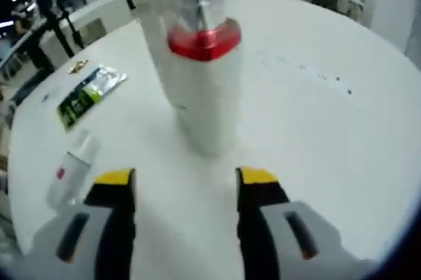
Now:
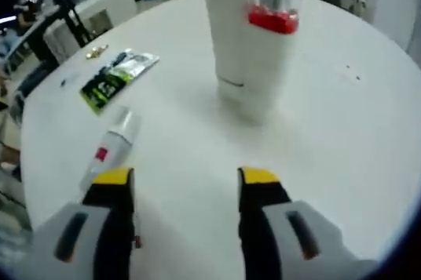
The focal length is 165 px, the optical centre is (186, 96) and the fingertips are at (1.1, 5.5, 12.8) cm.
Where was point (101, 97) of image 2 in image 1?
[72, 115]
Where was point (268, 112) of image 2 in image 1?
[222, 138]
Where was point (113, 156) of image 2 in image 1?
[69, 176]
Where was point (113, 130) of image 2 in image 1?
[72, 152]
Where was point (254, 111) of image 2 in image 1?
[202, 139]
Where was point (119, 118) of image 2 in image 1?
[79, 142]
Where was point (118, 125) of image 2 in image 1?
[77, 148]
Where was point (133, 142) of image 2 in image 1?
[91, 162]
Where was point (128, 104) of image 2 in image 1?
[90, 127]
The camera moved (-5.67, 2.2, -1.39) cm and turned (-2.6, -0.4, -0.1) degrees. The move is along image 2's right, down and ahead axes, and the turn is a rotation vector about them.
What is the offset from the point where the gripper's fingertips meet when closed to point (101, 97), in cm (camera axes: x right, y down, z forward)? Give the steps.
In image 1: (72, 115)
Lens distortion: too large to triangulate
Depth ≈ 26.8 cm
Right of the camera ≈ -15.2 cm
Down from the camera ≈ 0.1 cm
From the fingertips = (right, down, depth) - fingertips = (-15.2, 0.1, 26.8) - (1.1, 5.5, 12.8) = (-16.3, -5.4, 14.0) cm
Is that point where the fingertips would close? no
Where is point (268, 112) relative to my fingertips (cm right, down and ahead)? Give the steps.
In image 1: (222, 138)
Lens distortion: too large to triangulate
Depth ≈ 16.5 cm
Right of the camera ≈ 9.0 cm
Down from the camera ≈ 1.7 cm
From the fingertips = (right, down, depth) - fingertips = (9.0, 1.7, 16.5) - (1.1, 5.5, 12.8) = (7.9, -3.8, 3.7) cm
Is that point where the fingertips would close? no
